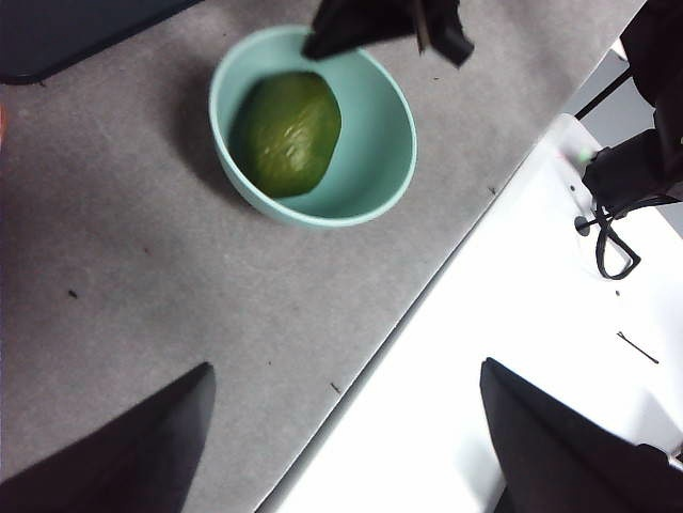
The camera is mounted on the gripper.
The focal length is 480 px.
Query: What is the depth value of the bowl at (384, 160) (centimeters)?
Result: 31.4
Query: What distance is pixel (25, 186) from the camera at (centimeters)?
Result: 25.9
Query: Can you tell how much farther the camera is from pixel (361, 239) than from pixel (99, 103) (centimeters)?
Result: 5.7
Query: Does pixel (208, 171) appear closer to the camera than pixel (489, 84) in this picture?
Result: yes
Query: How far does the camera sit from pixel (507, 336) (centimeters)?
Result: 38.2
